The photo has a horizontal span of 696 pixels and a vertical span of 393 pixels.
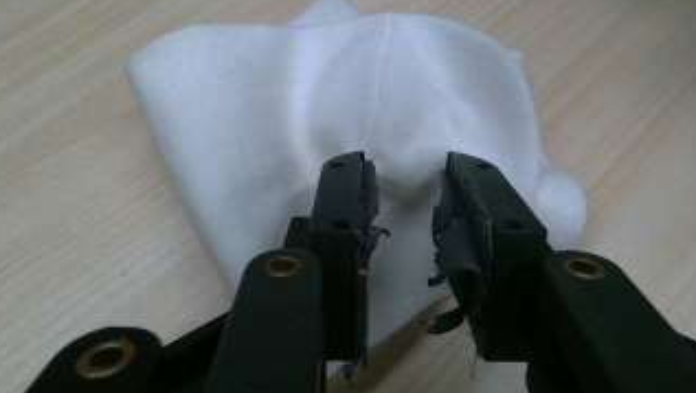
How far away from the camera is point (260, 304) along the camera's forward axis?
0.201 ft

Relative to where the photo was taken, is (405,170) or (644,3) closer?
(405,170)

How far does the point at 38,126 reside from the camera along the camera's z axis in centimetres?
12.8

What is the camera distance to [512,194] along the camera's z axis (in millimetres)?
79

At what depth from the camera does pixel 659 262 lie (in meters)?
0.114

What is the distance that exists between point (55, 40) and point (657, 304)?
17.6 cm

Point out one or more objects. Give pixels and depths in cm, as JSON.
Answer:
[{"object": "bunched white sock", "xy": [341, 117], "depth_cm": 10.1}]

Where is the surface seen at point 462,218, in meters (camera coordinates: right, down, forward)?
(0.020, 0.004, 0.084)

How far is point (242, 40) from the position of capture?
0.100 m

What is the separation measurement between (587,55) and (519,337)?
0.105 m

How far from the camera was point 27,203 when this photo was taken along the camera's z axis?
11.9cm

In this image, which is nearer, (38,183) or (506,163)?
(506,163)

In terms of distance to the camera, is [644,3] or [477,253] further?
[644,3]

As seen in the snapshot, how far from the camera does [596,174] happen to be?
0.123 m

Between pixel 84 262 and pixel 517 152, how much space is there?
0.101m

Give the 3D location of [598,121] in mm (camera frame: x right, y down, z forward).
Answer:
(71, -21, 130)

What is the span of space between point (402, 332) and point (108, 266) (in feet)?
0.226

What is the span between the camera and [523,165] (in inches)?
3.91
